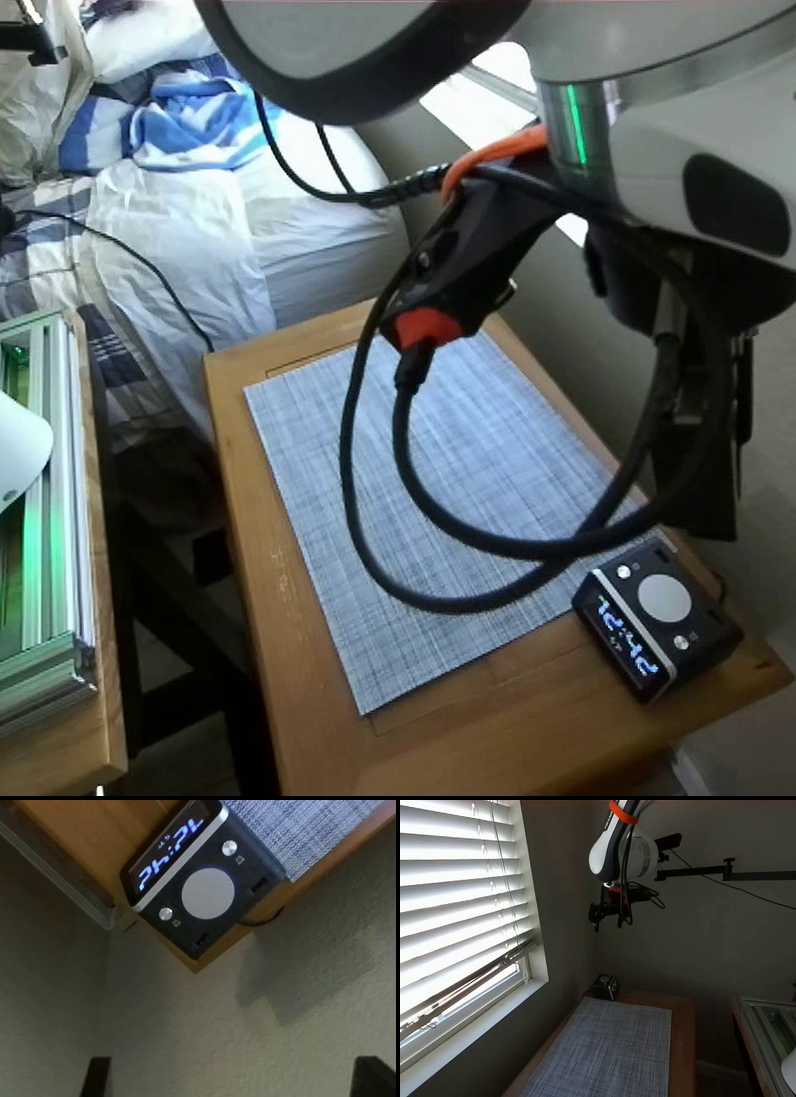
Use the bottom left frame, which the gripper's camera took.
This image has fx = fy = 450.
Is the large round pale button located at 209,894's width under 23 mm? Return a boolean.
False
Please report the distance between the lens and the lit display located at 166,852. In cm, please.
34.3 cm
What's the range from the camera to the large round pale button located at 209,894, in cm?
33.2 cm
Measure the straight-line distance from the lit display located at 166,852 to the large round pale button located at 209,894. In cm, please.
4.8 cm
